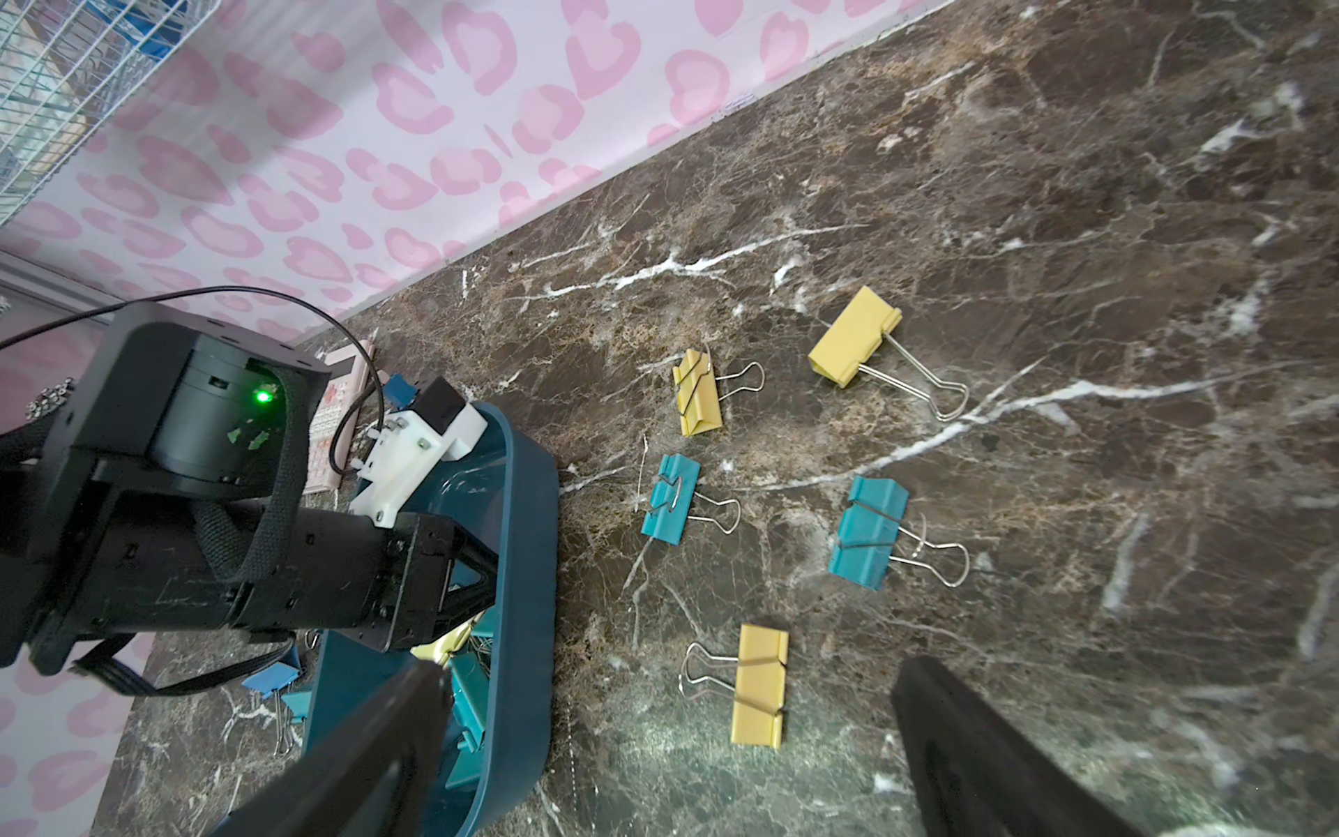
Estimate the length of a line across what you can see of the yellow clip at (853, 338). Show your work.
True size ≈ 5.3 cm
Opposite edges: (824, 376), (883, 301)
Size in the image = √((883 − 824)² + (376 − 301)²) = 95 px
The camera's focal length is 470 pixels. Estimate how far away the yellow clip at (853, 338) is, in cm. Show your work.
Depth = focal length × true size ÷ size in the image = 470 × 5.3 ÷ 95 = 26.2 cm
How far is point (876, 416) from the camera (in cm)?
26.8
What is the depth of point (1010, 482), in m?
0.229
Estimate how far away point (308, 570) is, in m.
0.224
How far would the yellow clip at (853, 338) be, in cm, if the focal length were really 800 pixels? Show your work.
Depth = focal length × true size ÷ size in the image = 800 × 5.3 ÷ 95 = 44.6 cm
